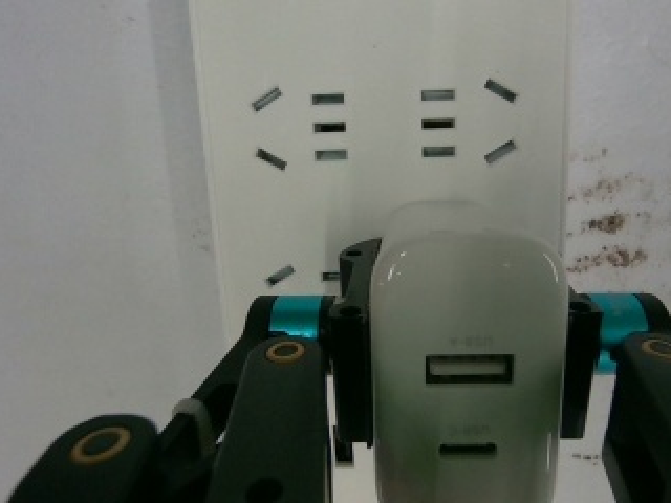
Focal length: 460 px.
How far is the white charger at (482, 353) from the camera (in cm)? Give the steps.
True size ≈ 3.1 cm
Edges: (372, 353), (563, 353)
Size in the image = 563 - 372 = 191 px
Depth = focal length × true size / size in the image = 460 × 3.1 / 191 = 7.5 cm
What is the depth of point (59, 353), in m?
0.15
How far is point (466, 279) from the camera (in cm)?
7.0
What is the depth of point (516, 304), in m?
0.07
